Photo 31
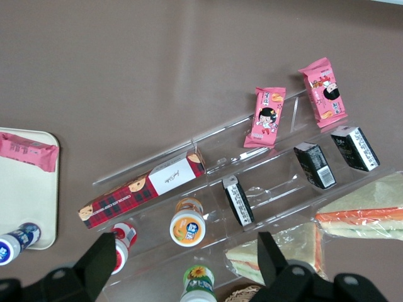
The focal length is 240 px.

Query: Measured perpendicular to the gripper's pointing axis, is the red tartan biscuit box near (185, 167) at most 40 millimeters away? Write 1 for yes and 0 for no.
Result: 1
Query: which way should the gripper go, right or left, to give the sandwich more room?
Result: left
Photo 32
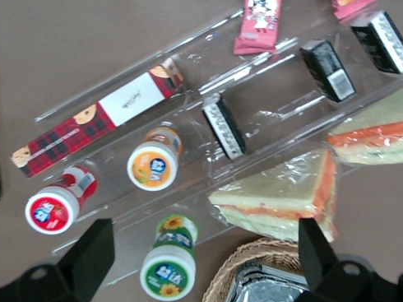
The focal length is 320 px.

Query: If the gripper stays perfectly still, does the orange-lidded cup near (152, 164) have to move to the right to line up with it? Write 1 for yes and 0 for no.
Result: 1
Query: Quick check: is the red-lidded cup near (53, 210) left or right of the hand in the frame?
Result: left
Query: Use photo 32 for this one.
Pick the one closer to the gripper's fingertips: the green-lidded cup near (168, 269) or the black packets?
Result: green-lidded cup
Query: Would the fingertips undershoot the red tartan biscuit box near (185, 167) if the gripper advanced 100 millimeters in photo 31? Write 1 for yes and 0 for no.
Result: 1
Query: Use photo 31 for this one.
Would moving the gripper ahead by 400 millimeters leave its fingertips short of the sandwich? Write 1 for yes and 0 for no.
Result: 0
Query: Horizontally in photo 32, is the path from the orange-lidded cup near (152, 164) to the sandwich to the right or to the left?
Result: right
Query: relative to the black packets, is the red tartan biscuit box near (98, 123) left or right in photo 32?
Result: left
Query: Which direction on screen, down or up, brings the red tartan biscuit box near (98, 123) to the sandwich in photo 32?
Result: down
